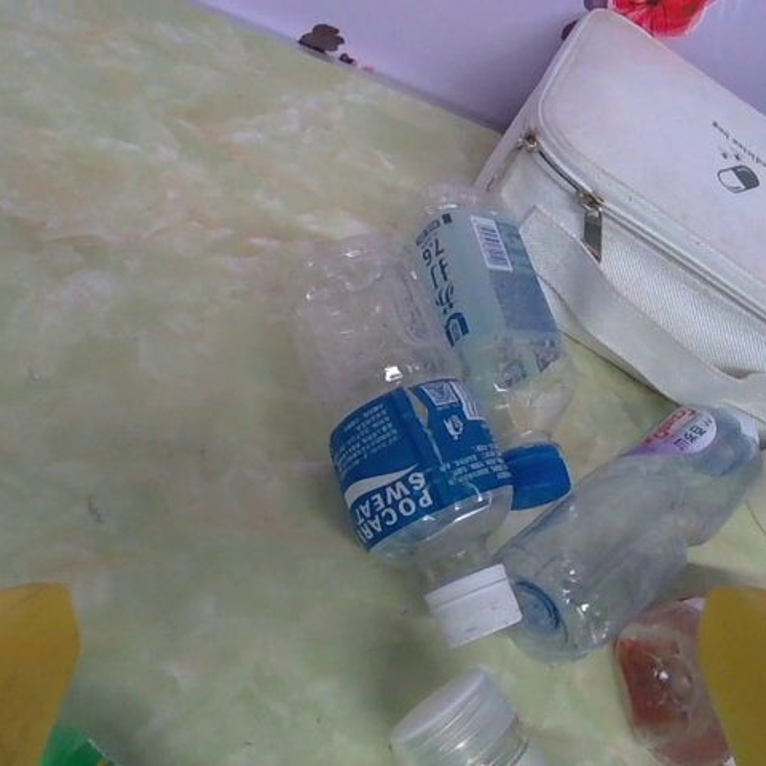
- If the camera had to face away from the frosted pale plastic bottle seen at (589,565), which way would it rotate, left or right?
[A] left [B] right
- A
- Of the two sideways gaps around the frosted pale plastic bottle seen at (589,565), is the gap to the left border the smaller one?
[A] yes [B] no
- B
